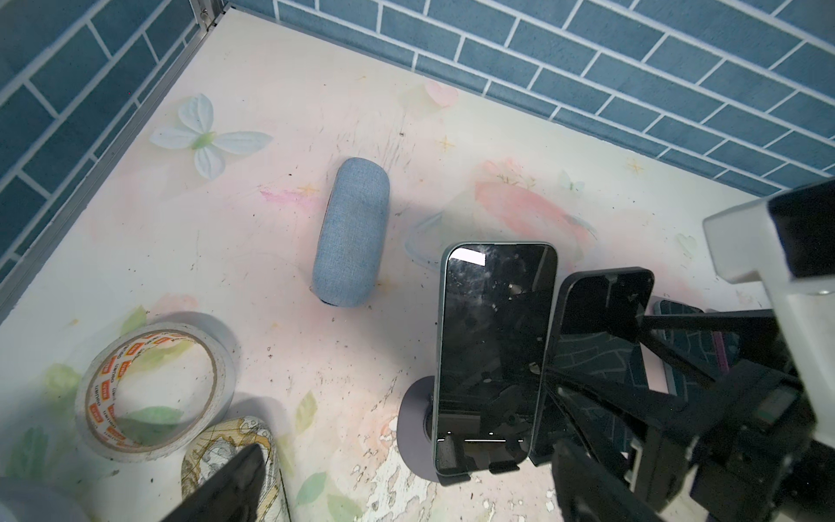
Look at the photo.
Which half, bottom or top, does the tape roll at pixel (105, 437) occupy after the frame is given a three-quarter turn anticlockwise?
Top.

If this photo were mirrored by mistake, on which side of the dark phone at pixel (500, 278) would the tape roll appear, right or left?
Right.

